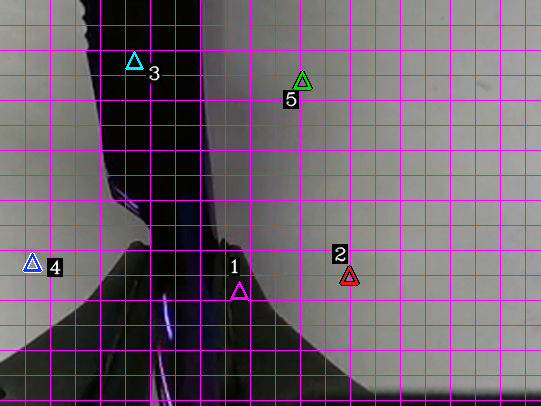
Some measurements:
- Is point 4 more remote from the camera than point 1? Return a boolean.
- true
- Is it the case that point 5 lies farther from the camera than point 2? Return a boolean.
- false
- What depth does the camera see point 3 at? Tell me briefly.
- 5.1 inches.
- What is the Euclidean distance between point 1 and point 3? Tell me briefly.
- About 1.8 inches apart.
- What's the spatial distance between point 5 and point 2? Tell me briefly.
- Roughly 2.0 inches.
